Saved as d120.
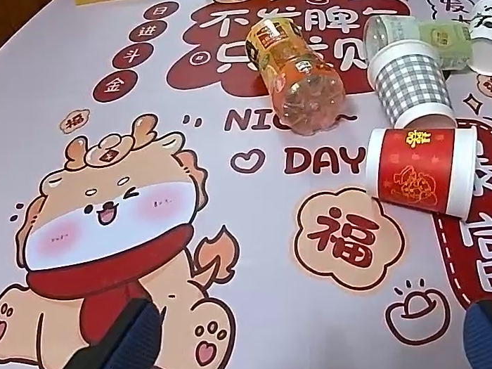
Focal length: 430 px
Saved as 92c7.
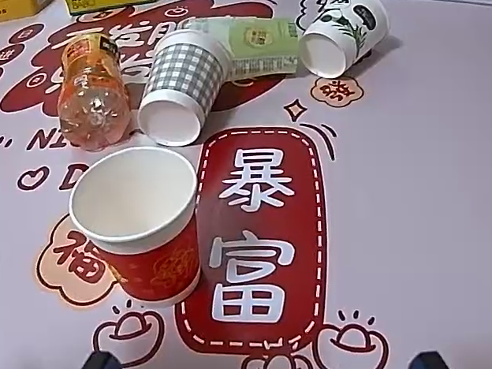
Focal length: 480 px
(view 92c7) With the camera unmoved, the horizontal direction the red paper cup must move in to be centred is right.
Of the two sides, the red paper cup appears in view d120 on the right.
